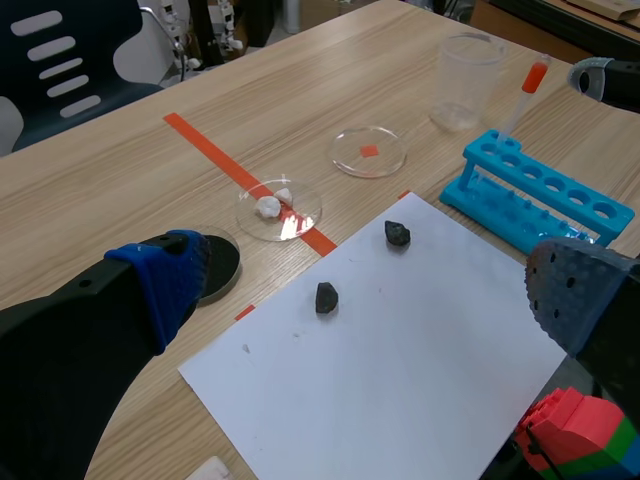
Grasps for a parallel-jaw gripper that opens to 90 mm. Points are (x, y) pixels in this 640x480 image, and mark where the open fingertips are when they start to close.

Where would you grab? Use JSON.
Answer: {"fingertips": [[245, 202], [292, 220]]}

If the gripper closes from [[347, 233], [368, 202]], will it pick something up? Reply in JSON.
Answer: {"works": false, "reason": "misses"}

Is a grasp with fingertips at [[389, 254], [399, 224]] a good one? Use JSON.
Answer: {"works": true}

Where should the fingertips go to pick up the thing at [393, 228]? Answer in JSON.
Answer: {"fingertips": [[376, 233], [413, 244]]}

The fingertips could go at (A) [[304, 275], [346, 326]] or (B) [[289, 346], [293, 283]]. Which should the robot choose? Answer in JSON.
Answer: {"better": "A", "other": "misses"}

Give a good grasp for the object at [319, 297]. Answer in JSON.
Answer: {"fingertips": [[305, 299], [348, 301]]}

